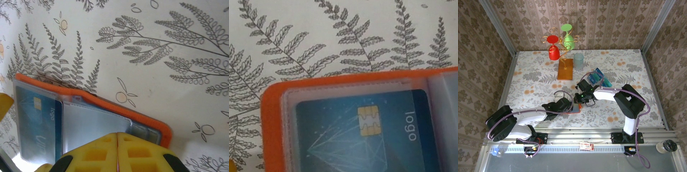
<question>Could you tell me how far to the left or right the card holder seen at x=272, y=161 is from the fingers in mm? No need to be exact.</question>
<answer>left by 38 mm</answer>
<question>What advance is still needed to bring the fingertips level with the card holder seen at x=272, y=161 in mm? No need to be exact.</question>
<answer>8 mm</answer>
